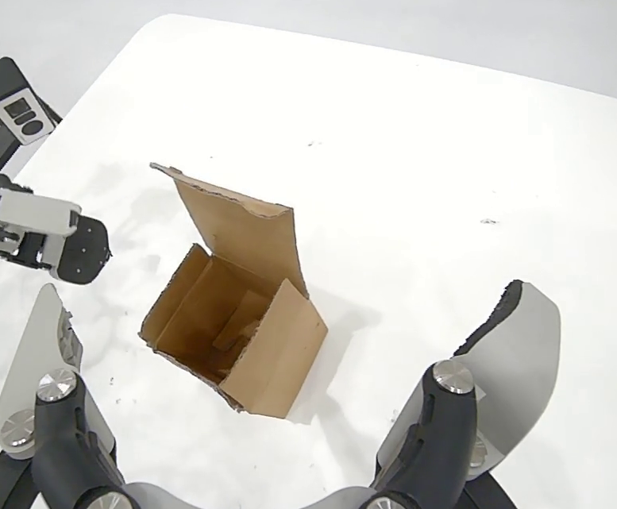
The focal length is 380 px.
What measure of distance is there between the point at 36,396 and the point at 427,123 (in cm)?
36.4

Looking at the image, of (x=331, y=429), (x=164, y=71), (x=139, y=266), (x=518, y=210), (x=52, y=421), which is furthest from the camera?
(x=164, y=71)

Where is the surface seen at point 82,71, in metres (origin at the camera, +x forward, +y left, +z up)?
(1.759, 1.134, 0.905)

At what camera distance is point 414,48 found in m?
1.31

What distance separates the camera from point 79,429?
0.07 meters

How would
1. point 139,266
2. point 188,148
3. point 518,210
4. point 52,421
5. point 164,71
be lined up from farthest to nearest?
1. point 164,71
2. point 188,148
3. point 139,266
4. point 518,210
5. point 52,421

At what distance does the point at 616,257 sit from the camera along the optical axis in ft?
0.92

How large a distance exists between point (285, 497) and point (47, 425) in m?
0.24

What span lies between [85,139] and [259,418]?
439 millimetres

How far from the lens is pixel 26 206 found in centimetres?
22.5

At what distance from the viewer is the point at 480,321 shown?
0.28 metres

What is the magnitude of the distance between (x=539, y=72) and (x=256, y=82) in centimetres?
109.1

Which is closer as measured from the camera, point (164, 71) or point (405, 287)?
point (405, 287)

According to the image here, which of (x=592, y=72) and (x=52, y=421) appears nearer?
(x=52, y=421)

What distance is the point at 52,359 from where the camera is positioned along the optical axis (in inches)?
3.43

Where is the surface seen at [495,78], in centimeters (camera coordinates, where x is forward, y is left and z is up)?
(36.5, -17.0, 16.3)

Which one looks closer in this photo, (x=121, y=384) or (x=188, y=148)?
(x=121, y=384)

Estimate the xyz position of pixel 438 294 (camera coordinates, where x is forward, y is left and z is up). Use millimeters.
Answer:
(299, -95, -32)

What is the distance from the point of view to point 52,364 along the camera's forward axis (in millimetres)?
86

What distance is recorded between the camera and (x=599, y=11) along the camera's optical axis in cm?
120.7

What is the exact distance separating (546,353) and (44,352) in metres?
0.12

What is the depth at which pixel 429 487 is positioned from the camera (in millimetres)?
62

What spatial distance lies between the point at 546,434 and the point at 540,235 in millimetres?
140
